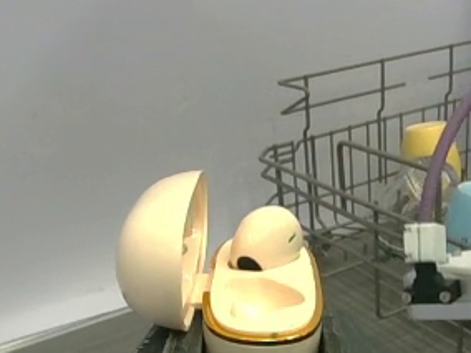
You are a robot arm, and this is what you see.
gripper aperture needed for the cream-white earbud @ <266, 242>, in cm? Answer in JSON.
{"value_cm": 1.5}
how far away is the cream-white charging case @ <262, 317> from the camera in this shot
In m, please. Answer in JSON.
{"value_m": 0.118}
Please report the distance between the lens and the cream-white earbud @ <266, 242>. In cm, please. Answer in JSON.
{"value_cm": 13.7}
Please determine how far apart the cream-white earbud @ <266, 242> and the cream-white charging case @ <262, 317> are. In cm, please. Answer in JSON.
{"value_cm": 2.4}
